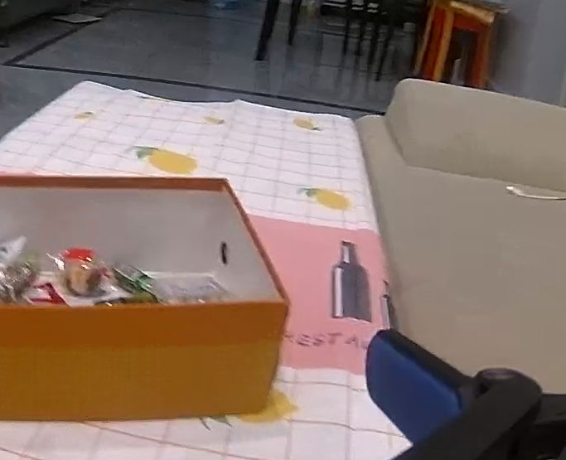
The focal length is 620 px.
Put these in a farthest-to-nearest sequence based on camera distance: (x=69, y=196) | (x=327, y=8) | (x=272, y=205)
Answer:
(x=327, y=8), (x=272, y=205), (x=69, y=196)

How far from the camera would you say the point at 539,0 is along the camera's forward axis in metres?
2.41

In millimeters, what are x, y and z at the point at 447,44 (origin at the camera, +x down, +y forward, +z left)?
(-842, 2751, -793)

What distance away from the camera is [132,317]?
1.367 feet

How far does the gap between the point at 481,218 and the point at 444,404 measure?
0.86m

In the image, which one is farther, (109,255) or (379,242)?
(379,242)

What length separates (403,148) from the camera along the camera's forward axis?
1.17 meters

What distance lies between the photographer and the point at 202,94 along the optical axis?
2744 millimetres

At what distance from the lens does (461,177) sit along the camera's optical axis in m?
1.06

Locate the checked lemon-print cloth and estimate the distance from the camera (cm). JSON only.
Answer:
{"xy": [220, 142], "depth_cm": 102.6}

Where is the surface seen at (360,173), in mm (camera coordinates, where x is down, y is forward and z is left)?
(-90, 1004, -126)

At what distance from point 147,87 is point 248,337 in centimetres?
242.1

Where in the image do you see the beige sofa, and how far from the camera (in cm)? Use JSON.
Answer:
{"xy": [510, 258], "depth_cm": 81.7}

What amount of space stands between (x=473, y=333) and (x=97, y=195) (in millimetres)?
427

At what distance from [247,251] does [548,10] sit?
7.775ft

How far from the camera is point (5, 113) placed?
2.12 metres

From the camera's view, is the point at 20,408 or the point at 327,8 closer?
the point at 20,408

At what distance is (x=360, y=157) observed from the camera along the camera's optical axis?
3.501 feet

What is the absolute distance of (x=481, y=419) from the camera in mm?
82
